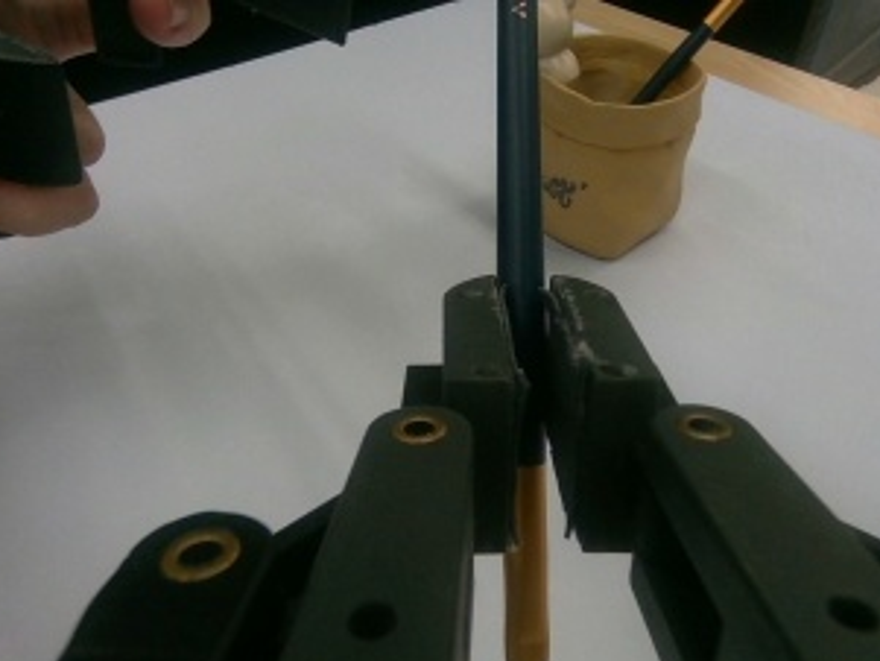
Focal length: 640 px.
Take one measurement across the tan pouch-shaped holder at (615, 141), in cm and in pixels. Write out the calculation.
Actual size ≈ 10.0 cm
Edge pixels: (584, 251), (633, 40)
Size in the image = sqrt((633 - 584)^2 + (251 - 40)^2) = 217 px
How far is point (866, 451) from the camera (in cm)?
22.4
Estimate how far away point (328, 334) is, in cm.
27.4
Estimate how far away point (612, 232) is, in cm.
28.8
